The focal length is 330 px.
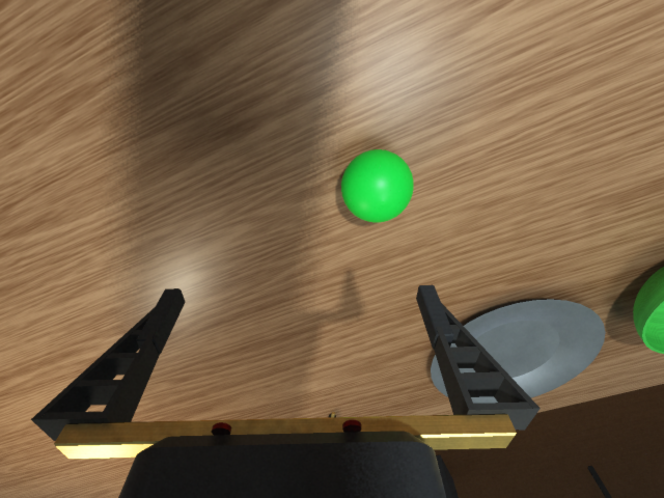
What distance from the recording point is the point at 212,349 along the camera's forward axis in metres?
0.409

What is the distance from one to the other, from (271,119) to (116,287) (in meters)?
0.248

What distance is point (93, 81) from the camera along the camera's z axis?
0.234m

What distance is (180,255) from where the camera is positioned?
0.325m

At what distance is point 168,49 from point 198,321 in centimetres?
27.4

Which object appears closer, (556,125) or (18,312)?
(556,125)

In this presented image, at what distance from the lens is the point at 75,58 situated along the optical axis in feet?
0.740

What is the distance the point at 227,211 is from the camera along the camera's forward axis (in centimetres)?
29.8

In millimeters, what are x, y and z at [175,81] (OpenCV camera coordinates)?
(-113, -121, 236)

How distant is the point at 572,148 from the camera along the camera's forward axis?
276 millimetres

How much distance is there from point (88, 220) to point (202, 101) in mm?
161

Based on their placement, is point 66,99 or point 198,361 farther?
point 198,361

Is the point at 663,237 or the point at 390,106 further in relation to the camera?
the point at 663,237

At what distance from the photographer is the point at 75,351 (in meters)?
0.402

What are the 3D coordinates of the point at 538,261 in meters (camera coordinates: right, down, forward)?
(0.220, 0.014, 0.347)

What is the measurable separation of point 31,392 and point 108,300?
0.783ft

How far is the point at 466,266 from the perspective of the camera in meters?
0.347
